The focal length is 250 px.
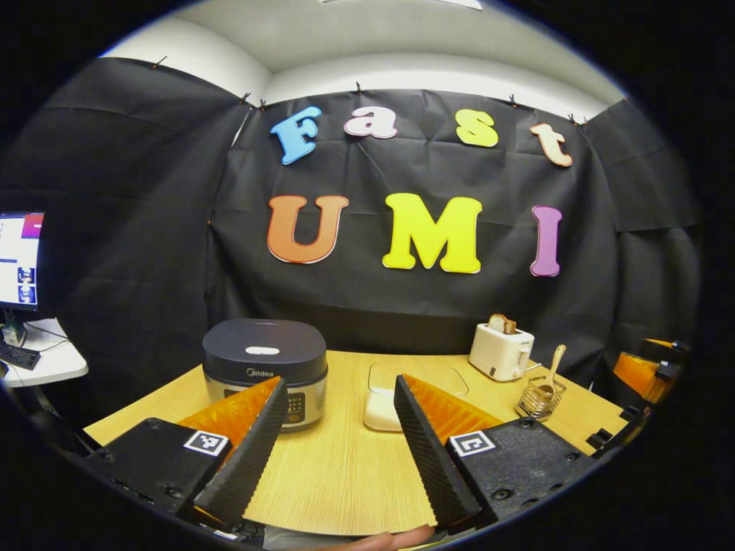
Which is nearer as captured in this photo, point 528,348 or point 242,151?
point 528,348

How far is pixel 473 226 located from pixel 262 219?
0.755 m

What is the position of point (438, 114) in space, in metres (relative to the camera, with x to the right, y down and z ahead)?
(0.304, -0.740, 0.751)

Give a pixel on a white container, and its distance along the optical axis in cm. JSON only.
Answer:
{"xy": [380, 409], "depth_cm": 35.6}

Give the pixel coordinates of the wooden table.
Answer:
(334,474)

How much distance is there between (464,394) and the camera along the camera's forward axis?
46.8cm

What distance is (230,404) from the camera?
9.3cm

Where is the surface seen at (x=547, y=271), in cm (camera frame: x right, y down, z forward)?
(60.2, -1.8, 64.9)

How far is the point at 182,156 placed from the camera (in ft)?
2.147

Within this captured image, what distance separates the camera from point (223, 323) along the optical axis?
0.406m

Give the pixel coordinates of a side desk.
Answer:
[54, 360]

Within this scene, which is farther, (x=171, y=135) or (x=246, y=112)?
(x=246, y=112)

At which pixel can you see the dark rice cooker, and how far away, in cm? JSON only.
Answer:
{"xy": [264, 366], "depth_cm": 26.9}

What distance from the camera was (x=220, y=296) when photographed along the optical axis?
846 mm

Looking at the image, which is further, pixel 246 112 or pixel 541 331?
pixel 246 112

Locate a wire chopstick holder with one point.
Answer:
(537, 399)

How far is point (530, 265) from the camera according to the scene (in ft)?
2.222

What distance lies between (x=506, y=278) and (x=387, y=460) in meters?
0.679

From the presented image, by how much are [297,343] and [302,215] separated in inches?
24.36

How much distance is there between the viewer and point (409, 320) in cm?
76.5

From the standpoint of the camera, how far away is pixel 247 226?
82.9cm

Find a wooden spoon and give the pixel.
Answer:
[556, 358]

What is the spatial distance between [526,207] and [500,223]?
13.5 cm
